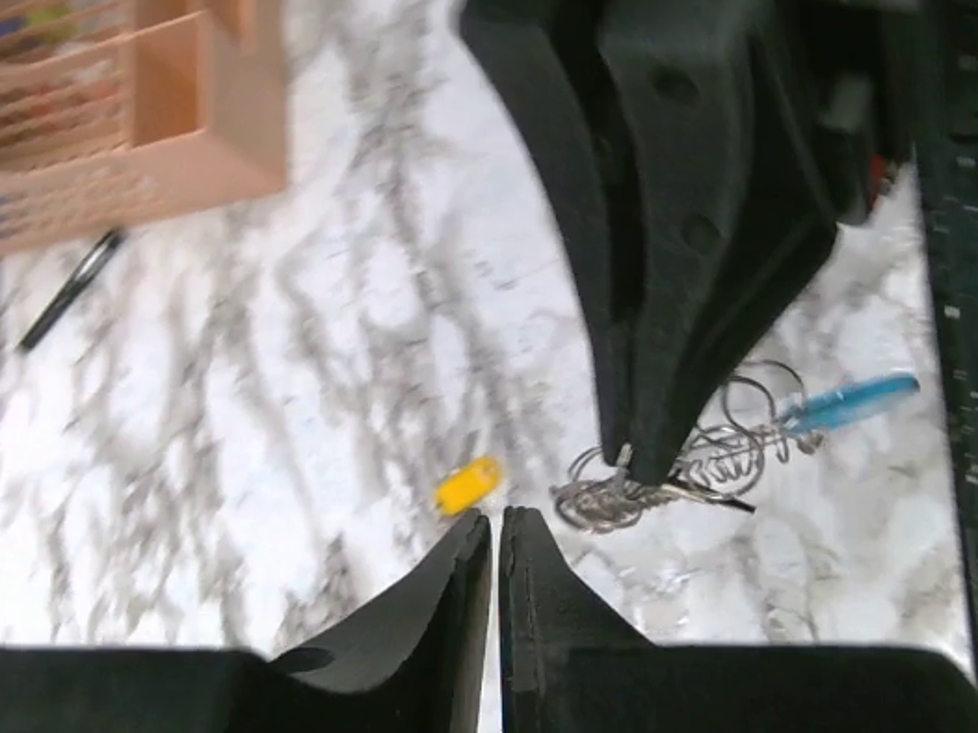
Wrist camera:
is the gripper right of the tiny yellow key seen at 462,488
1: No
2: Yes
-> 2
